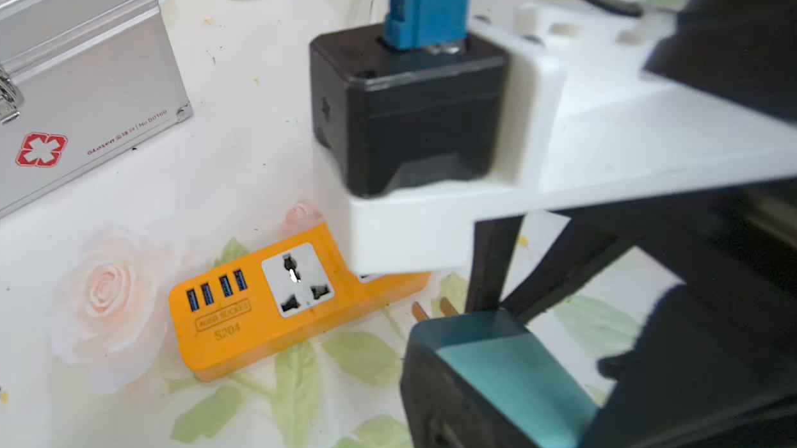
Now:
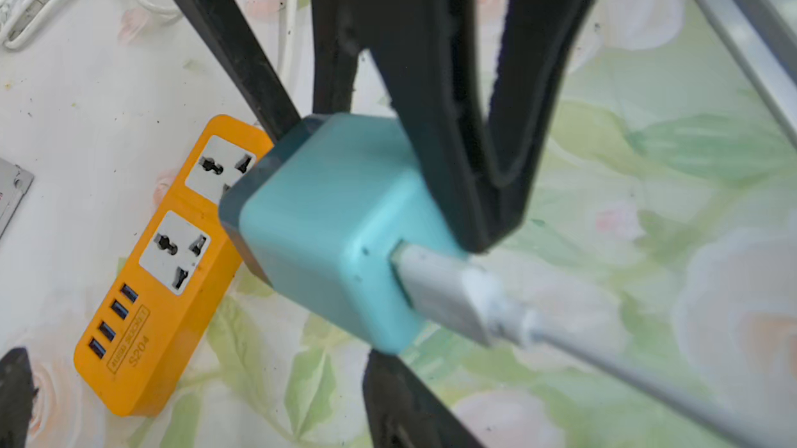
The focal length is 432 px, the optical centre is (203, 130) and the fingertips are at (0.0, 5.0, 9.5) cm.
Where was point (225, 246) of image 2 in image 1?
[340, 309]
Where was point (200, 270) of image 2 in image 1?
[311, 312]
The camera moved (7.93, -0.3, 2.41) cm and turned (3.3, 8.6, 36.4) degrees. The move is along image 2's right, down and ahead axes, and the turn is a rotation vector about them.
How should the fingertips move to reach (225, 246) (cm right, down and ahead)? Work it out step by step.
Match in image 1: (340, 309)
Lens distortion: small
Without the rotation = (340, 309) rotated by (-3.3, -8.6, -36.4) degrees = (360, 233)
Parallax in x = 360 - 225 = 135 px
Pixels from centre = 360 - 203 = 157 px
Depth = (focal length * move right - pixels from centre * move ahead) / parallax = (432 * 7.93 - 157 * 2.41) / 135 = (3425.76 - 378.37) / 135 = 3047.39 / 135 = 22.6 cm
Right of the camera ≈ 1.1 cm
Down from the camera ≈ 5.7 cm
From the fingertips = (right, down, depth) - fingertips = (1.1, 5.7, 22.6) - (0.0, 5.0, 9.5) = (1.1, 0.7, 13.1) cm
If I closed now, would that point be between the fingertips? no
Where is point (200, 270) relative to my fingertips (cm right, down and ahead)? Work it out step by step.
Match in image 1: (311, 312)
Lens distortion: small
Without the rotation = (311, 312) rotated by (-3.3, -8.6, -36.4) degrees = (341, 253)
Parallax in x = 341 - 200 = 141 px
Pixels from centre = 341 - 203 = 138 px
Depth = (focal length * move right - pixels from centre * move ahead) / parallax = (432 * 7.93 - 138 * 2.41) / 141 = (3425.76 - 332.58) / 141 = 3093.18 / 141 = 21.9 cm
Right of the camera ≈ -0.1 cm
Down from the camera ≈ 6.7 cm
From the fingertips = (right, down, depth) - fingertips = (-0.1, 6.7, 21.9) - (0.0, 5.0, 9.5) = (-0.1, 1.7, 12.4) cm
If I closed now, would that point be between the fingertips? no
